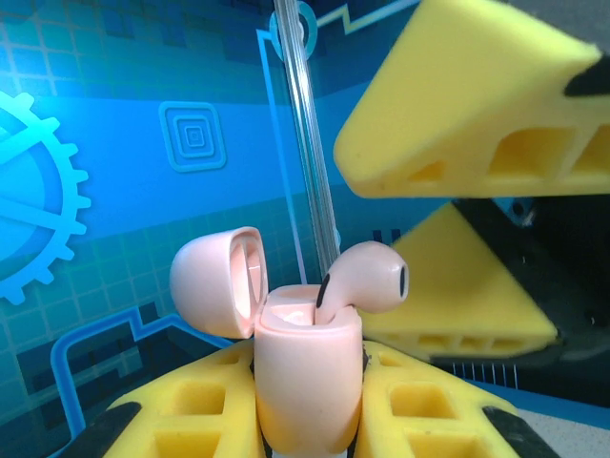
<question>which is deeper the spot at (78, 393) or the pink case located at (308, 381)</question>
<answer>the spot at (78, 393)</answer>
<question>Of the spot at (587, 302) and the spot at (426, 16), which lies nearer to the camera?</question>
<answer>the spot at (426, 16)</answer>
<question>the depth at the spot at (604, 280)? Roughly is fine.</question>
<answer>4 inches</answer>
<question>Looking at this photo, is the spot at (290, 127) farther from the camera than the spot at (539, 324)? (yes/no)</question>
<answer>yes</answer>
